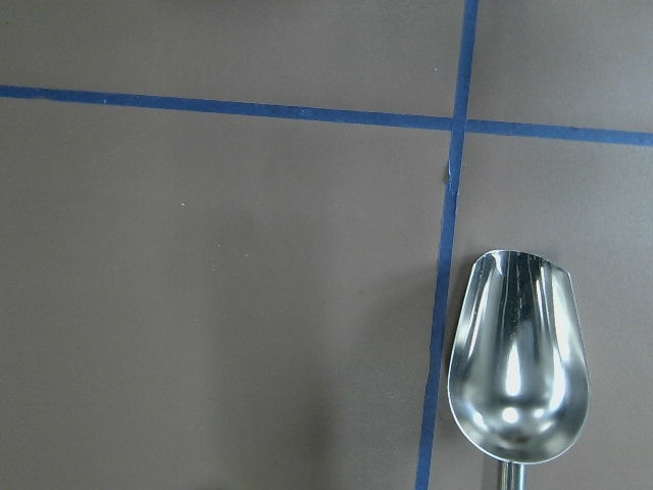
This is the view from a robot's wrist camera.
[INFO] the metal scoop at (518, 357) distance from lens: 34.6 centimeters
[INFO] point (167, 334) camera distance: 38.6 centimeters
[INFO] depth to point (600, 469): 36.3 centimeters
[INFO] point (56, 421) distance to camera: 39.3 centimeters
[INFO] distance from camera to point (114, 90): 38.6 centimeters
